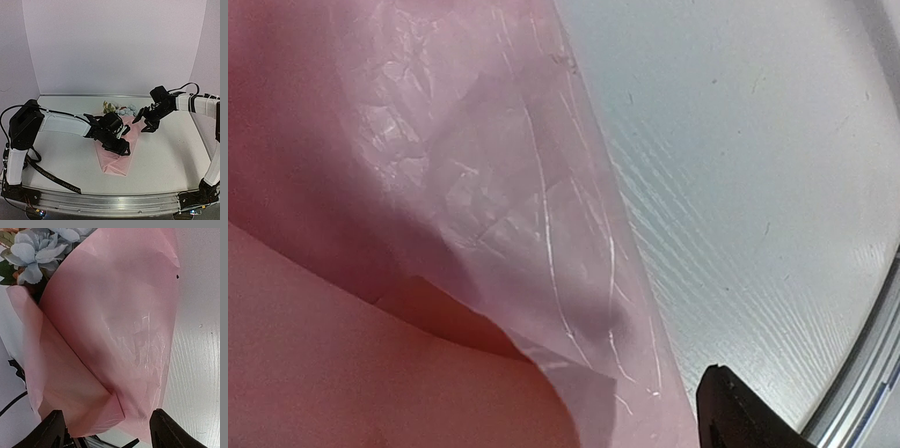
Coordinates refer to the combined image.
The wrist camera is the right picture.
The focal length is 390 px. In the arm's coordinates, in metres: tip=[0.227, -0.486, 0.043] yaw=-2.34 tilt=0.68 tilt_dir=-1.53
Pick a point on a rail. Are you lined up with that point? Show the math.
Rail: pixel (889, 344)
Going straight down, the gripper lands at: (540, 344)
Gap right in the image ≈ 0.280 m
Gap up in the image ≈ -0.072 m
Image right, in the arm's axes = (cos(yaw), sin(yaw)) = (cos(-2.34), sin(-2.34)) = (-0.696, -0.718)
Image up, in the arm's axes = (-sin(yaw), cos(yaw)) = (0.718, -0.696)
Move = gap right × image right + gap up × image up = 0.280 × (-0.696, -0.718) + (-0.072) × (0.718, -0.696) = (-0.247, -0.151) m
Target = tip + move = (0.227, -0.486) + (-0.247, -0.151) = (-0.020, -0.637) m
Distance to move = √((-0.247)² + (-0.151)²) = 0.289 m
Lined up (within 0.02 m)? 0.289 ≥ 0.02, so no
